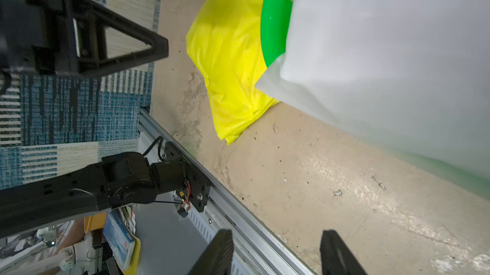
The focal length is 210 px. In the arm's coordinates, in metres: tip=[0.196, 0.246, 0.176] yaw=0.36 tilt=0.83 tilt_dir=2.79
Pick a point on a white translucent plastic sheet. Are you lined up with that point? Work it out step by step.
White translucent plastic sheet: at (431, 58)
Where the gripper would land, going straight down: (379, 180)
Error right in the picture: about 0.054 m
Error up in the picture: about 0.079 m
Picture right, in the arm's axes = (cos(yaw), sin(yaw)) = (cos(0.36), sin(0.36)) = (0.936, 0.352)
Picture up, in the arm's axes = (-sin(yaw), cos(yaw)) = (-0.352, 0.936)
Move = error right * picture right + error up * picture up = 0.054 * (0.936, 0.352) + 0.079 * (-0.352, 0.936) = (0.023, 0.093) m
Goal = tip + move = (0.196, 0.246) + (0.023, 0.093) = (0.219, 0.339) m
Length of the move = sqrt(0.023^2 + 0.093^2) = 0.096 m
Lined up (within 0.02 m)? 0.096 >= 0.02, so no
